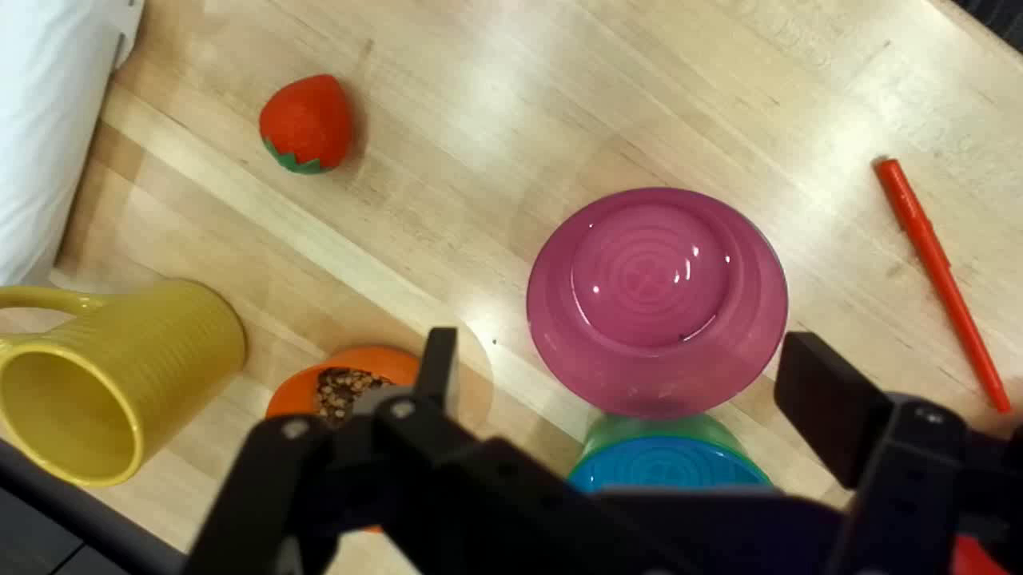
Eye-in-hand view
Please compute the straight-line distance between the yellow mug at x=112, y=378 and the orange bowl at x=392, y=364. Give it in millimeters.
Just about 138 mm.
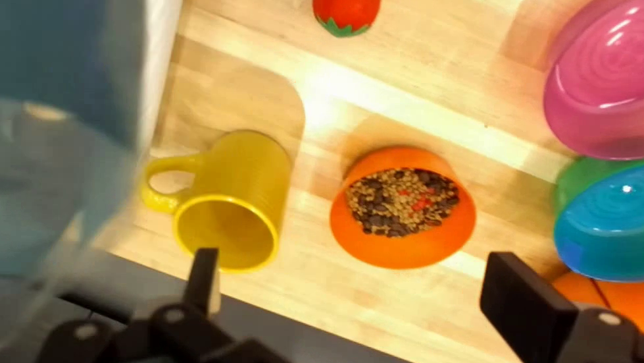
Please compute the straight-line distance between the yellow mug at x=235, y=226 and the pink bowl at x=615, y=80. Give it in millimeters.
Just about 306 mm.
